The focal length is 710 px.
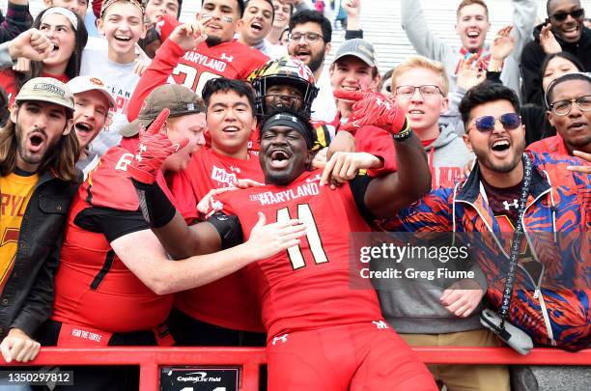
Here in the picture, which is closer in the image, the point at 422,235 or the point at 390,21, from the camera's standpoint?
the point at 422,235

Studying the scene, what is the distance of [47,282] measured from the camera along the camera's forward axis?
3.74m

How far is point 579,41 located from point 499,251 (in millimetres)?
3564

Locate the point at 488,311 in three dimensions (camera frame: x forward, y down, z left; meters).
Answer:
(3.60, 0.59, -0.97)

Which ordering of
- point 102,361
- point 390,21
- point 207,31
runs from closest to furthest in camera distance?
point 102,361 → point 207,31 → point 390,21

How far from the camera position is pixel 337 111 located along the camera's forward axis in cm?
593

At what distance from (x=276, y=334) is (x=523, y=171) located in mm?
1574

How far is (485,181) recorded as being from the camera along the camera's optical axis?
3836 mm

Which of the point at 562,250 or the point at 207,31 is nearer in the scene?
the point at 562,250

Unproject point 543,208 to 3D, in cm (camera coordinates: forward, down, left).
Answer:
(363, 6, -126)

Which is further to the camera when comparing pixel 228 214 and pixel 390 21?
pixel 390 21

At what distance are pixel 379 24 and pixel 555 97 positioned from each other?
381 inches

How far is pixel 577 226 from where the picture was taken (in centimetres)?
360

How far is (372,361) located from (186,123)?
66.8 inches

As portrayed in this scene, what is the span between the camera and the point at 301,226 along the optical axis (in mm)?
3453

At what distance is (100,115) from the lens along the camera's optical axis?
4.77 metres

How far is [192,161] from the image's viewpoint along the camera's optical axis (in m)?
4.16

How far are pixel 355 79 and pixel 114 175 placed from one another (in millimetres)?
2197

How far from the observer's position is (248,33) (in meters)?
6.39

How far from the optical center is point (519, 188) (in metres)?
3.75

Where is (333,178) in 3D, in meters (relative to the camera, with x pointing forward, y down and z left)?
(3.64, -0.09, -0.19)

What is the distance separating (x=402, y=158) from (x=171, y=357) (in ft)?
4.80

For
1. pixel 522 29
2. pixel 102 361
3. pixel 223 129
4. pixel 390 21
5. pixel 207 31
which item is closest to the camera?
pixel 102 361
